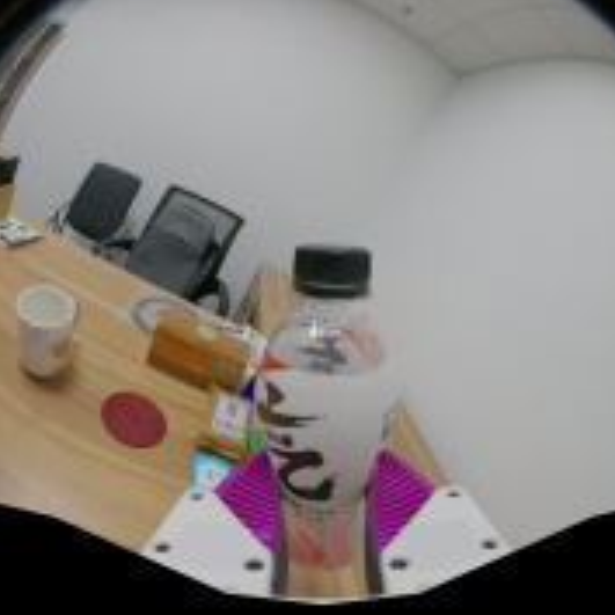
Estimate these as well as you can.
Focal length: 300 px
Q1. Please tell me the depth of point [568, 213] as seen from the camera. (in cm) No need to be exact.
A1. 56 cm

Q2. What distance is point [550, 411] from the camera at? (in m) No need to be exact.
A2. 0.45 m

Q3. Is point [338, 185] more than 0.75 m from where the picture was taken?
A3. Yep

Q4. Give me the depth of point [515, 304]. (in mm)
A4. 659 mm

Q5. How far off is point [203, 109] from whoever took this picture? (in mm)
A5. 1365 mm

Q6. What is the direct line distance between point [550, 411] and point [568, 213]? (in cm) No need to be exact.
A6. 54 cm

